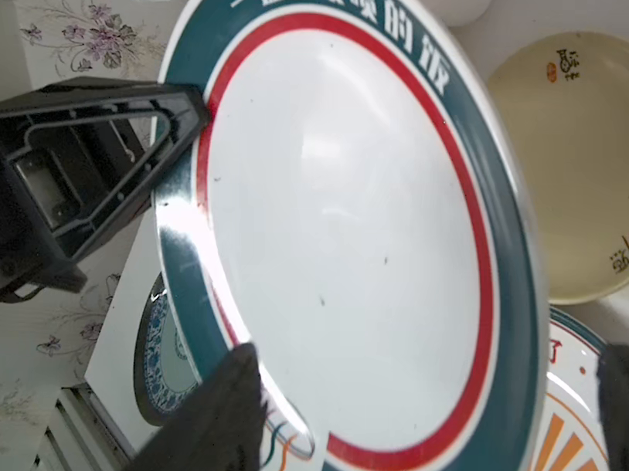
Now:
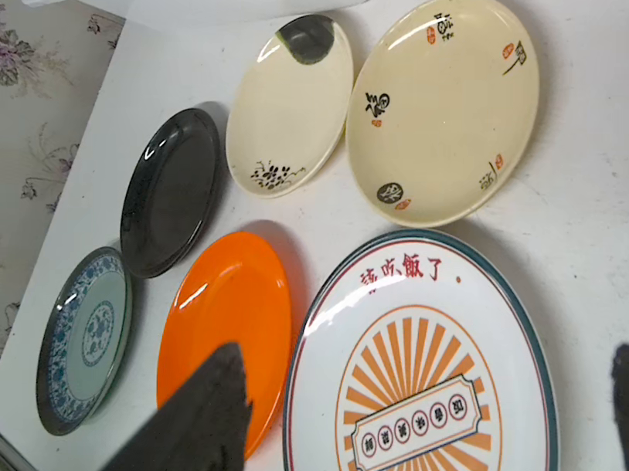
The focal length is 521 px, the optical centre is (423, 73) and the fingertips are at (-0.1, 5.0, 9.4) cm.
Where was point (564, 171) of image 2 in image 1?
out of view
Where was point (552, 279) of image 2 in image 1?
out of view
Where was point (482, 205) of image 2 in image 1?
[616, 290]
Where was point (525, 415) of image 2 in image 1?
out of view
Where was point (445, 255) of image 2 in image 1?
[565, 338]
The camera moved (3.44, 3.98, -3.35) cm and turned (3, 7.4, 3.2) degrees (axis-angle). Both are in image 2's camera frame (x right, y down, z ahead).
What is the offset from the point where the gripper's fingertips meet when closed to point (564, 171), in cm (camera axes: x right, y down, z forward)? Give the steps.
In image 1: out of view, so can't triangulate
Depth by eye ≈ 29.4 cm
Right of the camera ≈ 8.0 cm
Down from the camera ≈ 5.2 cm
From the fingertips = (right, down, depth) - fingertips = (8.0, 5.2, 29.4) - (-0.1, 5.0, 9.4) = (8.1, 0.2, 20.0) cm
Between the fingers? no
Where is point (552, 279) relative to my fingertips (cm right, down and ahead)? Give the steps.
In image 1: out of view, so can't triangulate
Depth by eye ≈ 27.6 cm
Right of the camera ≈ 6.9 cm
Down from the camera ≈ 10.2 cm
From the fingertips = (right, down, depth) - fingertips = (6.9, 10.2, 27.6) - (-0.1, 5.0, 9.4) = (7.0, 5.2, 18.2) cm
Between the fingers? no
